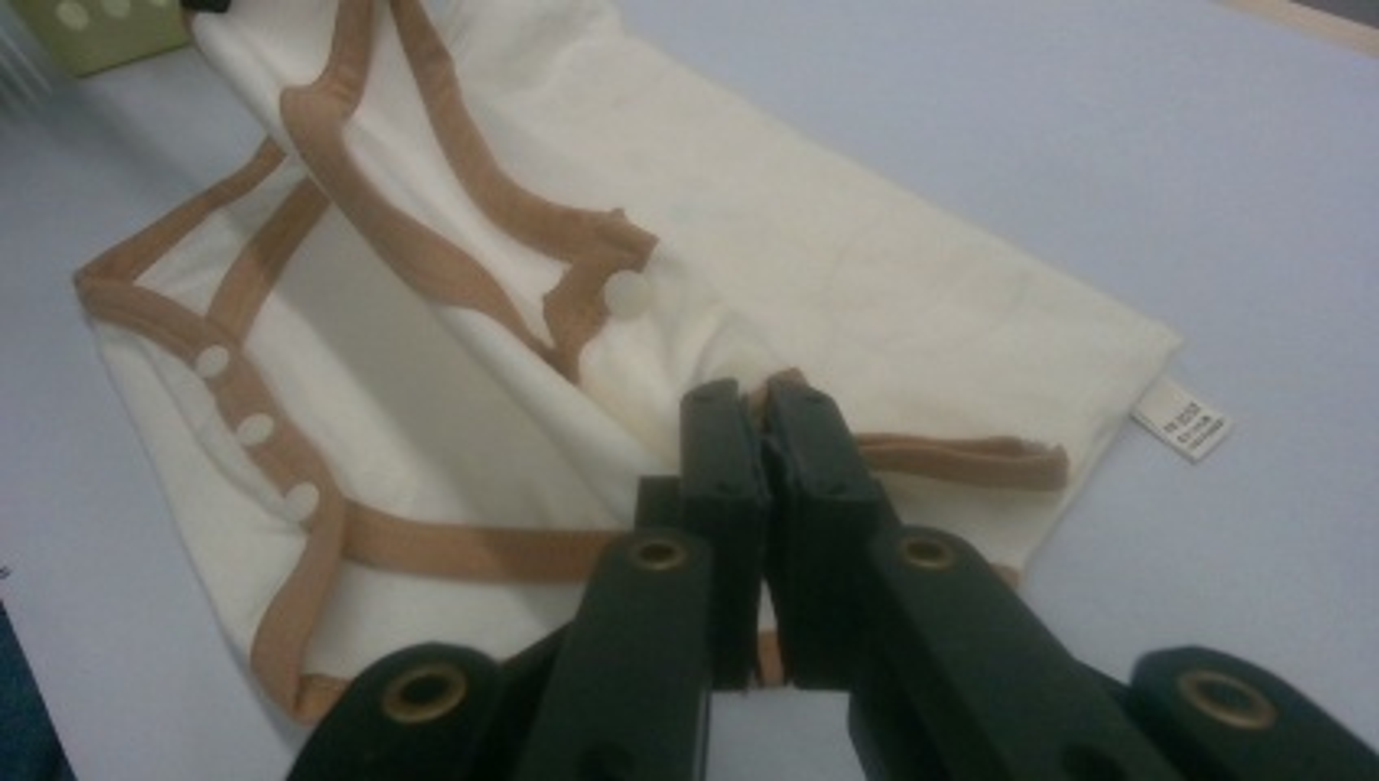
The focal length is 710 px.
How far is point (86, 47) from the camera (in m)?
0.272
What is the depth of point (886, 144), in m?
0.260
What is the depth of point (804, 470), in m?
0.084
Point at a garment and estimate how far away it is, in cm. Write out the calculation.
Location: (408, 349)
Opposite edges: (122, 392), (952, 215)
Apparent span = sqrt((952 - 122)**2 + (392 - 215)**2) = 849 px
Actual span ~ 25.0 cm
Depth = focal length * actual span / apparent span = 710 * 25.0 / 849 = 20.9 cm
